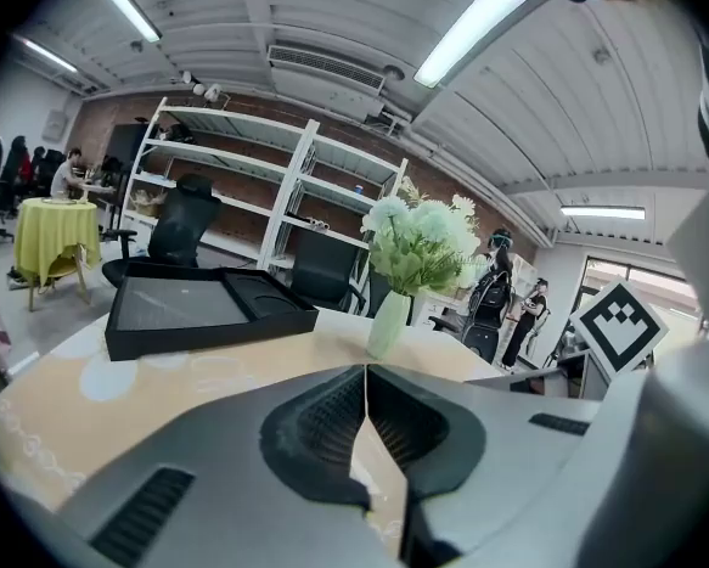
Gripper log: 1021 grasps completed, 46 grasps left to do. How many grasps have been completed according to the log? The log says 1021 grasps have been completed.
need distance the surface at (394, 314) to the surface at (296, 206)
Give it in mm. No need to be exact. Approximately 2213 millimeters.
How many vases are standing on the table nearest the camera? There is one vase on the table.
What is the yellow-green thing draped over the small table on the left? It is a tablecloth.
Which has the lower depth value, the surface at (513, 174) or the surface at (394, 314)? The surface at (394, 314) is closer.
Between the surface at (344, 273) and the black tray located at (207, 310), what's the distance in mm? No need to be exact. It's about 1294 millimeters.
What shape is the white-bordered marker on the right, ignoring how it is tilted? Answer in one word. Square
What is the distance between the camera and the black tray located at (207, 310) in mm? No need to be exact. Somewhere near 257 millimeters.
